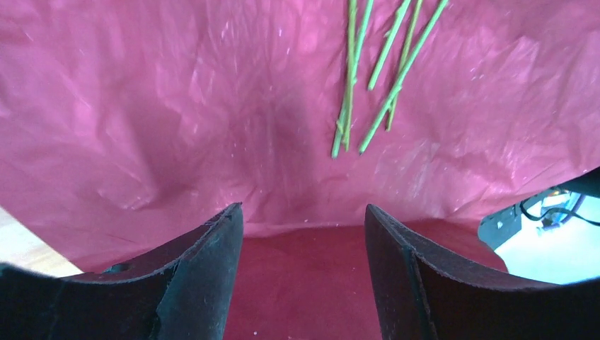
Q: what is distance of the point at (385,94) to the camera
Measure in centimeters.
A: Around 26.2 centimeters
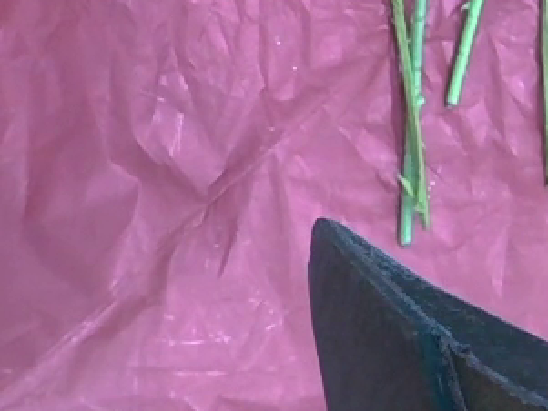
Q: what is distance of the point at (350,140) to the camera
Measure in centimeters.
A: Around 34.8 centimeters
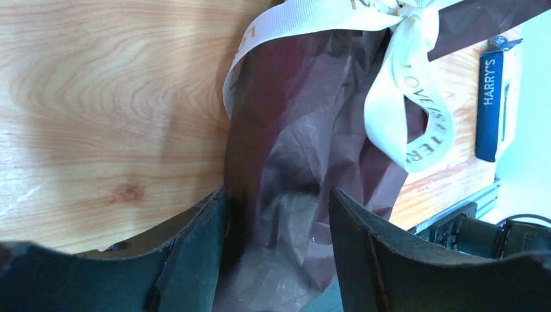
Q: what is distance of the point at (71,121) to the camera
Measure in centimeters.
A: Around 12.8 centimeters
